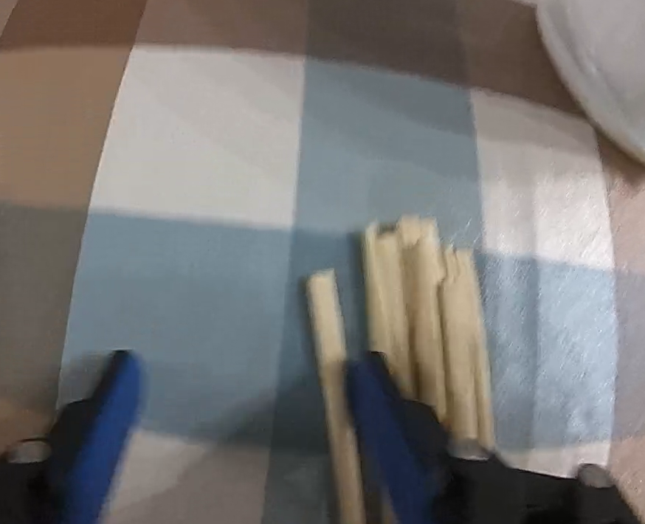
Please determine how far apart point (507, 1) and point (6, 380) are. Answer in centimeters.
about 25.3 centimeters
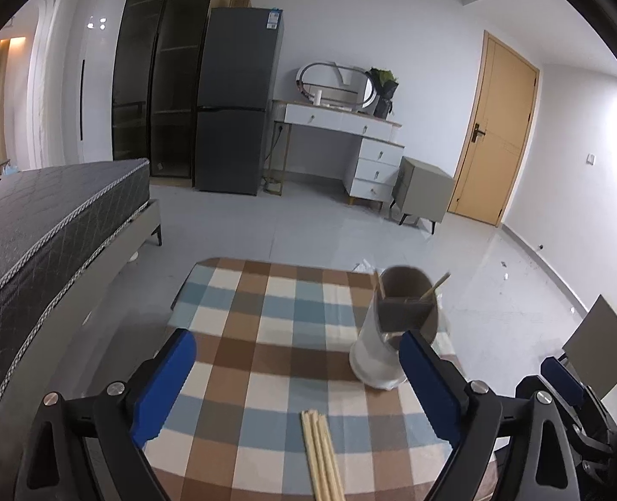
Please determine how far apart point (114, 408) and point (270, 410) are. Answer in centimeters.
about 33.3 centimeters
